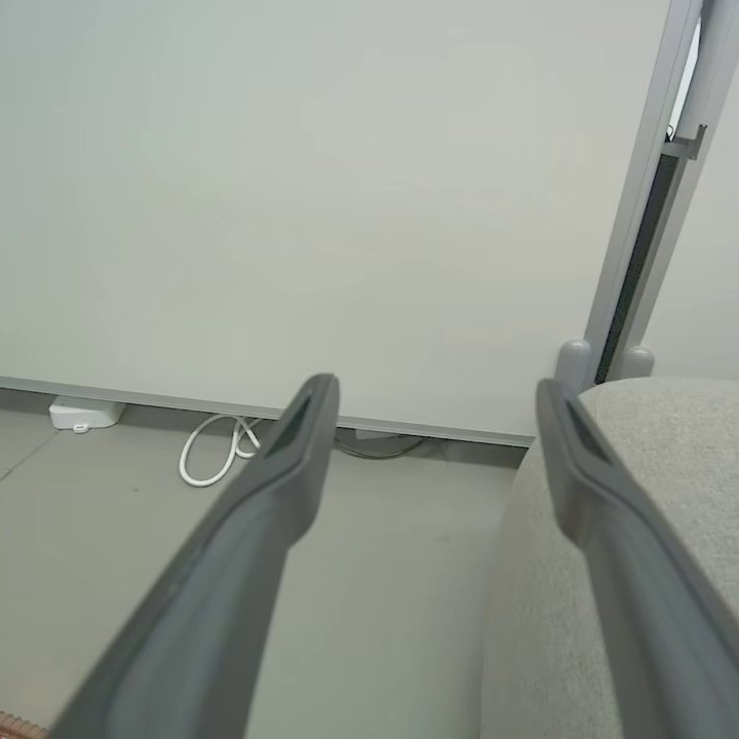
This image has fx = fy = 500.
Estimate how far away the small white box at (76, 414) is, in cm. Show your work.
Physical size ≈ 9.7 cm
Edge pixels: (49, 411), (117, 419)
Size in the image = √((117 - 49)² + (419 - 411)²) = 68 px
Depth = focal length × physical size / size in the image = 500 × 9.7 / 68 = 71.3 cm
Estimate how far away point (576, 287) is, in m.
0.599
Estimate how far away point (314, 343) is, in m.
0.660
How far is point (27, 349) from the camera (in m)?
0.695
